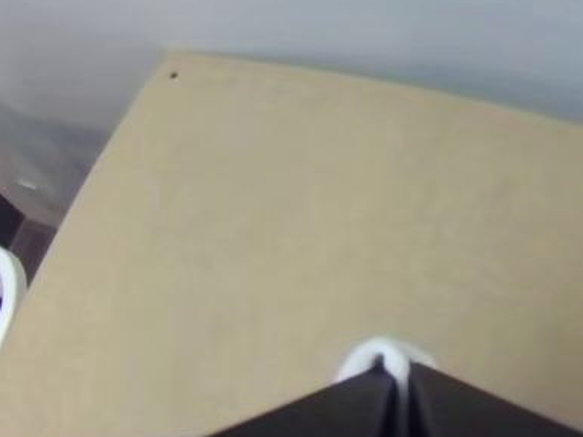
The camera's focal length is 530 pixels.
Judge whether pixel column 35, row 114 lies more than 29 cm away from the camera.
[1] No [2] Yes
2
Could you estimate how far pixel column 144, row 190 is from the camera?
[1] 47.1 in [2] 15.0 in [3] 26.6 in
2
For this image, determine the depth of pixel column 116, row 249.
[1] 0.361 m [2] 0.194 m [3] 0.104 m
1
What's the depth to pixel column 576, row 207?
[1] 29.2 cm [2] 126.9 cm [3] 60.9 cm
1
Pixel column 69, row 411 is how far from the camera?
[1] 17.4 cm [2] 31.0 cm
2
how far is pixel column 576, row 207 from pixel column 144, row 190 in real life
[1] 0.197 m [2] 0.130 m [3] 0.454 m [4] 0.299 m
4
